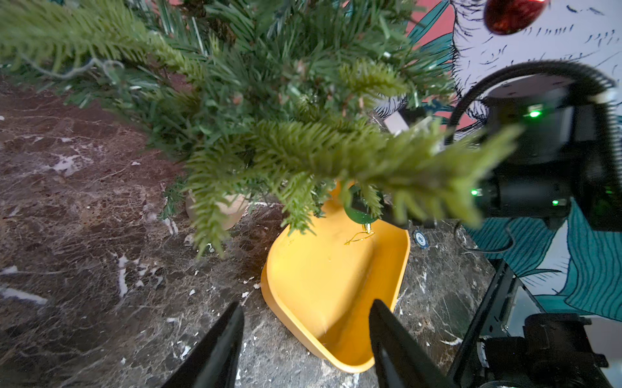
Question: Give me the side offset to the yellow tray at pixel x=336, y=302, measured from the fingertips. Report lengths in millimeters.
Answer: 44 right

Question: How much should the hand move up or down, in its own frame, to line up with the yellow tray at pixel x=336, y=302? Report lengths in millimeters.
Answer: 187 down

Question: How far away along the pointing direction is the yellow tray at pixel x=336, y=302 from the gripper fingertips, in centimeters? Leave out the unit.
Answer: 14.5

